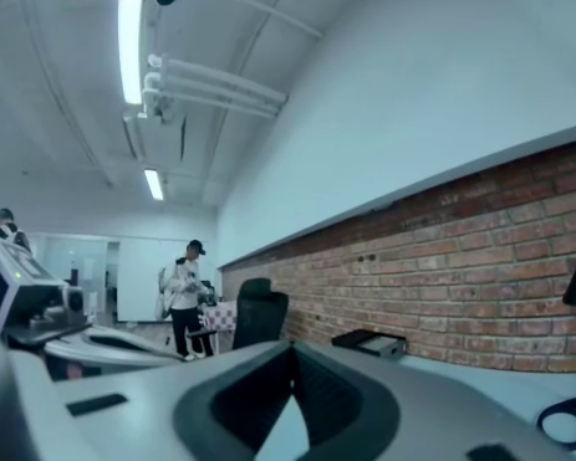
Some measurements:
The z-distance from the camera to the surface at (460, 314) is 44 centimetres.
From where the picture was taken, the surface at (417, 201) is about 66 centimetres away.
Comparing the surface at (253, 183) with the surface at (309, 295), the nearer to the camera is the surface at (309, 295).
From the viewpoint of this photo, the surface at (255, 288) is 131 centimetres away.
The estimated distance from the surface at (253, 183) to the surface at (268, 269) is 102 centimetres.
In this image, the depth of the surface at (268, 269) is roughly 188 centimetres.
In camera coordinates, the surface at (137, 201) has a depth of 381 centimetres.
